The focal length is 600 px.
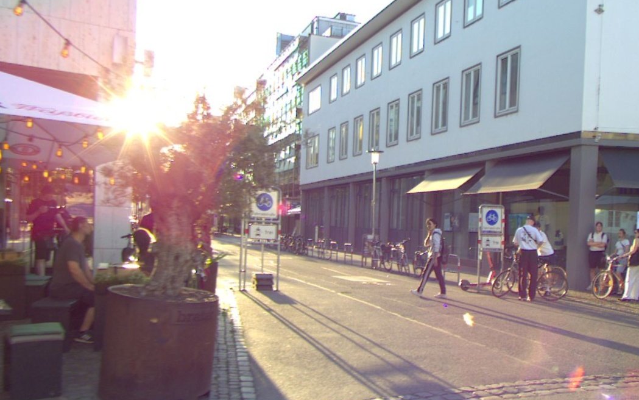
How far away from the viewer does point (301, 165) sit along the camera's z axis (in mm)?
43009

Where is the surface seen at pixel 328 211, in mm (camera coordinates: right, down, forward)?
(540, 702, 37583)

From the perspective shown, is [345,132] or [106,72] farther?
[345,132]

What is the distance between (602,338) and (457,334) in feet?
6.92

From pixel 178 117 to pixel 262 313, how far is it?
5226 mm

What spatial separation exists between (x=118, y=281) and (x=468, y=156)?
17.8m

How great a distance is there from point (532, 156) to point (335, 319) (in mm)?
11537

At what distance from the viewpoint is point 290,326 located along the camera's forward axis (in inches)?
340

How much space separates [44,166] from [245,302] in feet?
13.3

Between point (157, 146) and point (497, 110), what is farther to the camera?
point (497, 110)

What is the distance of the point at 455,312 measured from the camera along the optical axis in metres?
10.4

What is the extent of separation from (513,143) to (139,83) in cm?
1615

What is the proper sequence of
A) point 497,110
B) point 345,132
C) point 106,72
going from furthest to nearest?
1. point 345,132
2. point 497,110
3. point 106,72

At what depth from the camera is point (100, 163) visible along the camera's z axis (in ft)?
17.1

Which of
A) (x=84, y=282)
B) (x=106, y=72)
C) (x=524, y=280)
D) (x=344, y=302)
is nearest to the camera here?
(x=106, y=72)

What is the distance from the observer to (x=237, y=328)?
838cm

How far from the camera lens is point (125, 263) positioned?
268 inches

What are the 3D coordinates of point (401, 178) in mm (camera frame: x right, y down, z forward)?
(3862, -930, 28176)

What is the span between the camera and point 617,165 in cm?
1563

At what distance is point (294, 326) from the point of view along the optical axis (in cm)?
864

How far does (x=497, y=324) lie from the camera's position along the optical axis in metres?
9.24

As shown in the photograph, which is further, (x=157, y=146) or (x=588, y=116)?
(x=588, y=116)

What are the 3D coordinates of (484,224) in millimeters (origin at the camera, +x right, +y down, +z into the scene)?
(4141, 577, 14971)
